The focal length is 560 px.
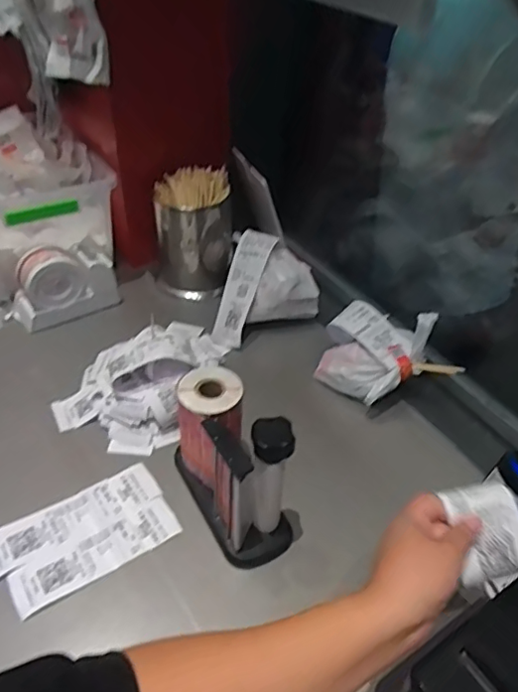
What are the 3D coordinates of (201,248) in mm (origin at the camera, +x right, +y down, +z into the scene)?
(-95, -162, 934)

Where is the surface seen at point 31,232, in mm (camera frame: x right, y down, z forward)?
(-382, -190, 945)

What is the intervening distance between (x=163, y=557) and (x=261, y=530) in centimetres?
10.9

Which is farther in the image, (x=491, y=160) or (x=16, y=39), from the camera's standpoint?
(x=491, y=160)

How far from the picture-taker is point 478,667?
0.407 meters

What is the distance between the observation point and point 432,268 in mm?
988

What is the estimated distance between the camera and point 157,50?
2.655ft

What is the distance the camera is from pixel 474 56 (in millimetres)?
895

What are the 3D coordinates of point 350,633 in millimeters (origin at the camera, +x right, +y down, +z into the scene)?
(59, 186, 359)

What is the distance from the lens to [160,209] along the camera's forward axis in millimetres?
907

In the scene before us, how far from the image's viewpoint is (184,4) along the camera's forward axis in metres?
0.787

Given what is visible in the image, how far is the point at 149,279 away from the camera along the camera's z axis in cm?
98.1

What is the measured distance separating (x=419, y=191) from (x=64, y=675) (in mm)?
1046

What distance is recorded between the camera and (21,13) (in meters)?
0.812

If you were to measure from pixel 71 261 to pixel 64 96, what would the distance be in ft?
0.982

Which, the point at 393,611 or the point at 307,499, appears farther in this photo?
the point at 307,499

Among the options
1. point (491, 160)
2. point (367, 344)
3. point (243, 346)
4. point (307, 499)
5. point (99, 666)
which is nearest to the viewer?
point (99, 666)

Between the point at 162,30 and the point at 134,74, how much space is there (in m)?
0.073

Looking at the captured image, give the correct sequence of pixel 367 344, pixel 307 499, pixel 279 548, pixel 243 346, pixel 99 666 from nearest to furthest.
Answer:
pixel 99 666 → pixel 279 548 → pixel 307 499 → pixel 367 344 → pixel 243 346

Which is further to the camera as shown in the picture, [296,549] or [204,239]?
[204,239]

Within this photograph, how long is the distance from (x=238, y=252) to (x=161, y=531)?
1.434 feet

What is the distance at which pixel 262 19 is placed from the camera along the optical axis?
33.27 inches

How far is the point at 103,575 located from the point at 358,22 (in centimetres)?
94.7
